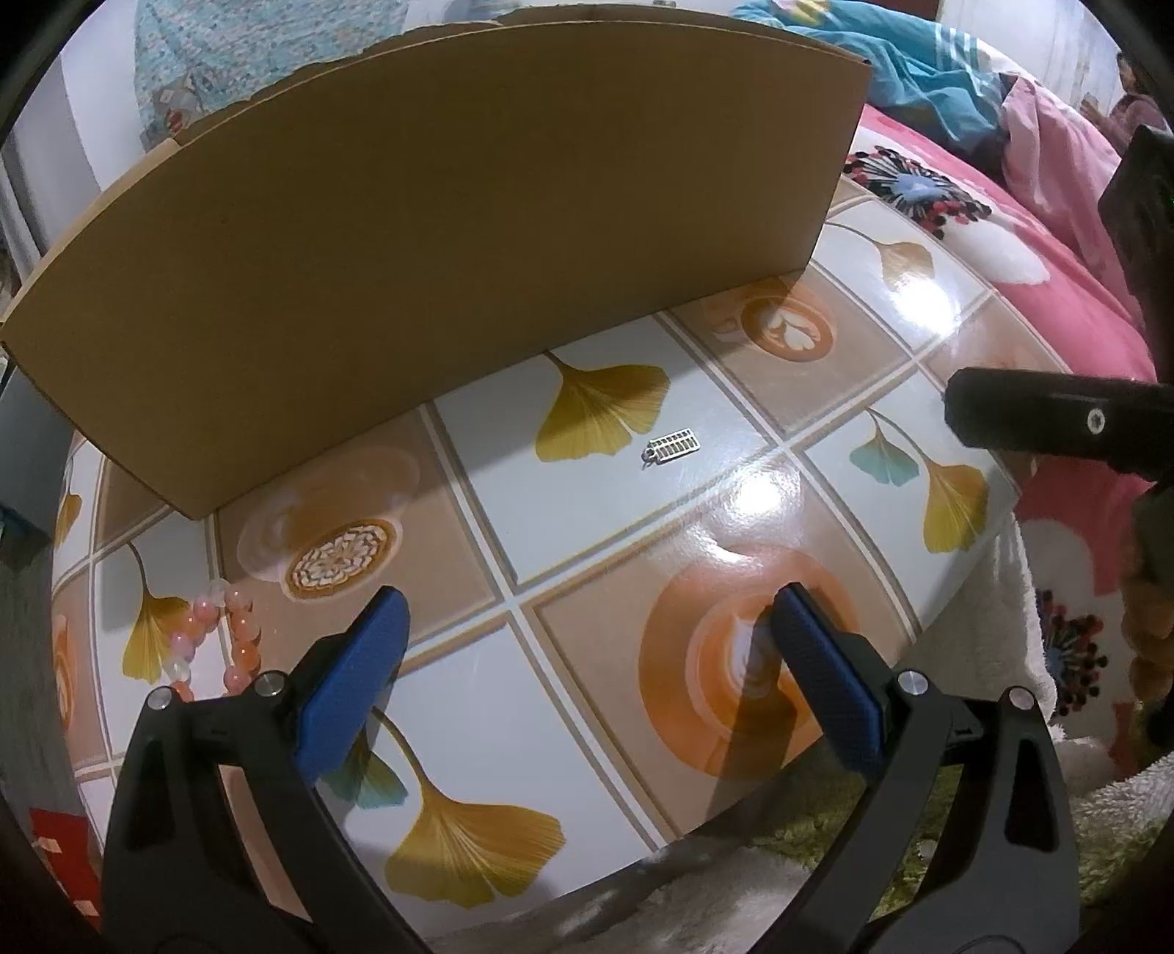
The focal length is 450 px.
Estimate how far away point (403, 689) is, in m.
0.102
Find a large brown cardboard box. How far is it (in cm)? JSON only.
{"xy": [442, 242], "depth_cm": 9.6}
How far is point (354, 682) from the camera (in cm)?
7.7
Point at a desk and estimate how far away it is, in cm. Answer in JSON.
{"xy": [609, 735], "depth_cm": 9.8}
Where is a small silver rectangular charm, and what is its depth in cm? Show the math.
Pixel: (672, 445)
Edge pixels: (640, 457), (697, 439)
Size in pixels = √((697 − 640)² + (457 − 439)²) = 60 px
True size ≈ 1.9 cm
Distance = focal length × true size ÷ size in pixels = 450 × 1.9 ÷ 60 = 14.2 cm
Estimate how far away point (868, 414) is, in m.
0.145
